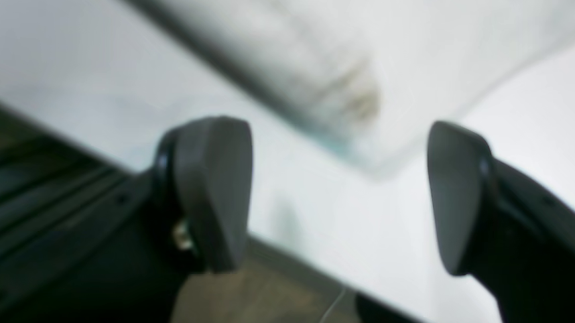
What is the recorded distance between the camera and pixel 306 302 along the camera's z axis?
1.04 meters

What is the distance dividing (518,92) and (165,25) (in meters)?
0.14

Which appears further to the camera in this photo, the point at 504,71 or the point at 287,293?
the point at 287,293

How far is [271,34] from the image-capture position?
5.58 inches

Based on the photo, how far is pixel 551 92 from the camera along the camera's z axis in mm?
135

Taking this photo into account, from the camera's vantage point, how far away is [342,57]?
0.14m

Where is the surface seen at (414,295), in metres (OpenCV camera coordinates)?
(0.062, 0.065, 0.170)

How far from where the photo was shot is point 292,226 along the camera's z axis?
0.17 metres

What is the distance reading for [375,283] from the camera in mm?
170

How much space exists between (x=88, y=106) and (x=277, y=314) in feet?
3.33

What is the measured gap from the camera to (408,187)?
154 millimetres

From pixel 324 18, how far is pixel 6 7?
0.12 m

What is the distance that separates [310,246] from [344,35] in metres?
0.09

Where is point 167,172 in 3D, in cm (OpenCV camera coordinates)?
(-2.5, 0.2, 8.1)

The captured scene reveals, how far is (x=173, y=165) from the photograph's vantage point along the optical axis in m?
0.08

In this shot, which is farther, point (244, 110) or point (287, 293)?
point (287, 293)

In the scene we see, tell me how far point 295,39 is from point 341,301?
1006mm

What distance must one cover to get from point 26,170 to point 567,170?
0.35 meters

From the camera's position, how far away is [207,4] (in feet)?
0.46

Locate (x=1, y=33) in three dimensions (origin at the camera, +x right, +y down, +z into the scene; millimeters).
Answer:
(-106, -48, 154)
